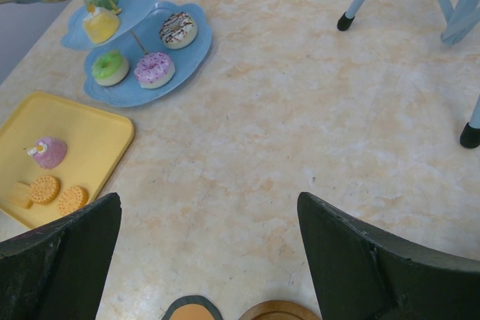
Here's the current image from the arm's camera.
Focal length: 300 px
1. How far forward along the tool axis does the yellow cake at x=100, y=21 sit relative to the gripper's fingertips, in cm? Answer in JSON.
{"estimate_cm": 35}
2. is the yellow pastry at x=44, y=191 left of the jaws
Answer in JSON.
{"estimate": true}
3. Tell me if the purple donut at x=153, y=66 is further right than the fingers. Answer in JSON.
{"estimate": false}
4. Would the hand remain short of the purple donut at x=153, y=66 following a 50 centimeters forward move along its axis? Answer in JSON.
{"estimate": false}
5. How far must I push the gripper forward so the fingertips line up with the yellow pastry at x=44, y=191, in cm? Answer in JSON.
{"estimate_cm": 18}
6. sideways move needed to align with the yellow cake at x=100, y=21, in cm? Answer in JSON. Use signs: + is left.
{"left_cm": 17}
